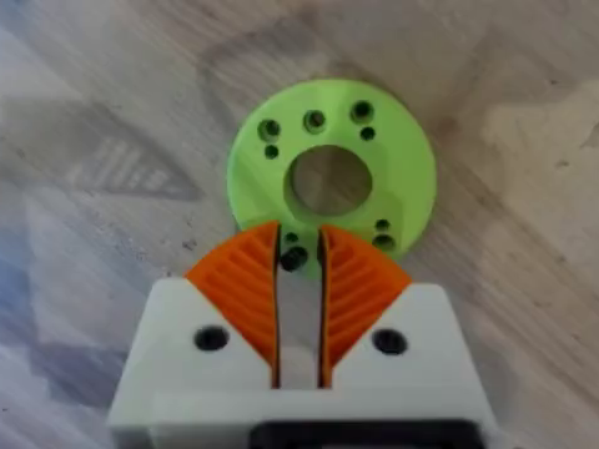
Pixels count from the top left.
Input: Need the farther of point (454, 237) and point (15, 414) from the camera. Answer in a sentence.
Output: In terms of distance to the camera, between point (454, 237) and point (15, 414) the larger belongs to point (15, 414).
Input: Tell me how far into the scene point (227, 412) sits, measured from the camera. Answer in a sentence.
Output: Point (227, 412) has a depth from the camera of 11.0 centimetres.
Input: Distance of point (95, 57) relative to the lime green disc @ (331, 173)? Answer in a sentence.
Output: The actual distance between the lime green disc @ (331, 173) and point (95, 57) is close to 12.3 centimetres.
Input: At what distance from the camera does the lime green disc @ (331, 173) appear? Answer in a sentence.
Output: In camera coordinates, the lime green disc @ (331, 173) has a depth of 20.1 centimetres.
Input: At what distance from the camera does point (160, 213) appear? Answer in a sentence.
Output: The camera is separated from point (160, 213) by 23.1 centimetres.
